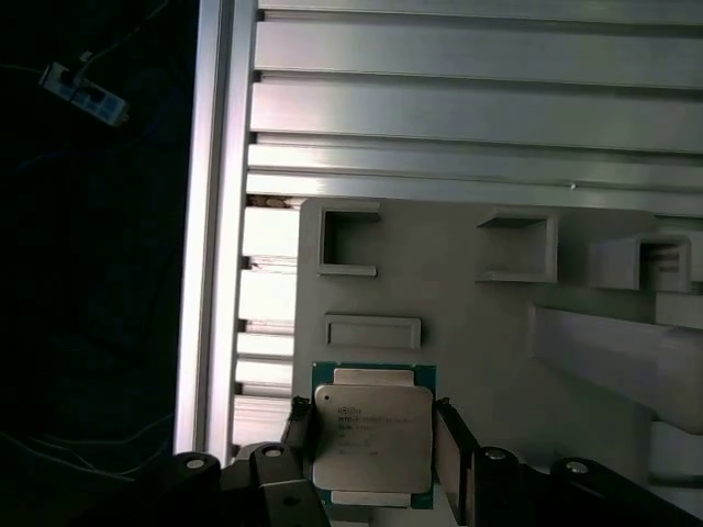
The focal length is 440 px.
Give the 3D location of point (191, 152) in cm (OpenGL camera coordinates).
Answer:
(-10.1, 7.6, -27.7)

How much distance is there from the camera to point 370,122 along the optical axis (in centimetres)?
27.4

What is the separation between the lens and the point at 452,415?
5.69 inches

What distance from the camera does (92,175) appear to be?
3.703ft

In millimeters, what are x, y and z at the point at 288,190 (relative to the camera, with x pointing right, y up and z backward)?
(-38, 51, -275)

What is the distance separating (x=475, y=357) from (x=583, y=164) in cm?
13.8

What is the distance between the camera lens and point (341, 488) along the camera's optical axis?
0.15 meters

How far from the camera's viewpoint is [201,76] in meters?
0.28

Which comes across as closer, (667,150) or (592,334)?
(592,334)

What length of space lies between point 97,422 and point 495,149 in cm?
124.4

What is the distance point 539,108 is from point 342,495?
0.25 m

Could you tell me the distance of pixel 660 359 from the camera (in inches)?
5.38

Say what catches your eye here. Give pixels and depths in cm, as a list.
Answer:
- grey fixture plate (505, 331): 26.2 cm
- cpu (372, 422): 15.3 cm

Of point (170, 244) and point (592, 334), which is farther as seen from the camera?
point (170, 244)

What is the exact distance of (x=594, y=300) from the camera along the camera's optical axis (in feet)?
0.85

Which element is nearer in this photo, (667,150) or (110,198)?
(667,150)

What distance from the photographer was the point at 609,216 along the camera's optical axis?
261 millimetres

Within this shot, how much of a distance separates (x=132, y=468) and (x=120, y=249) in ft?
1.89
